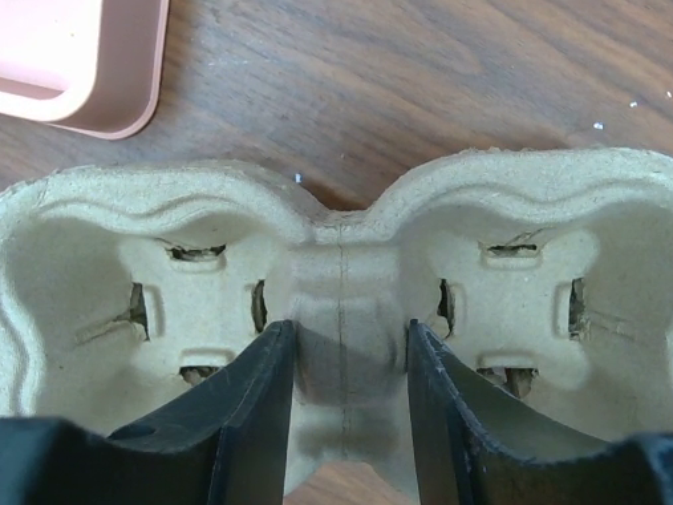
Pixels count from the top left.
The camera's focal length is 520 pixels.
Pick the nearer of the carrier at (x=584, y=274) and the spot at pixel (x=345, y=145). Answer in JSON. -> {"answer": "carrier at (x=584, y=274)"}
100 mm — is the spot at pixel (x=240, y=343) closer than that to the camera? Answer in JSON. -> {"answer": false}
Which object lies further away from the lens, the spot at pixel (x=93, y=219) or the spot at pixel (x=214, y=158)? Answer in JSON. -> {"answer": "spot at pixel (x=214, y=158)"}
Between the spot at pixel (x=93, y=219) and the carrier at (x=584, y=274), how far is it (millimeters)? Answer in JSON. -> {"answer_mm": 153}
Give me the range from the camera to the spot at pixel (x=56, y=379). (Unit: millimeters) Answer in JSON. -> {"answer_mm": 159}
